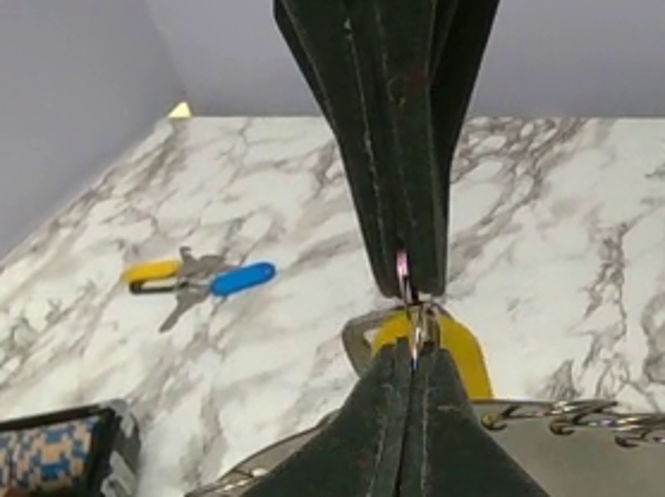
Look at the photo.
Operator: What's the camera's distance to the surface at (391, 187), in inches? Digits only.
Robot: 6.6
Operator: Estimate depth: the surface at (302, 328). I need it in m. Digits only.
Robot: 0.635
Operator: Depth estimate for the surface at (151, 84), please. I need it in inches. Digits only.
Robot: 38.8
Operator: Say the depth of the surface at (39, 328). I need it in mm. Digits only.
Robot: 721
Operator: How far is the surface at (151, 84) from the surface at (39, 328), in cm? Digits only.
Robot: 34.9
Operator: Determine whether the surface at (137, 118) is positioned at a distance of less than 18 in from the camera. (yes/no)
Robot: No
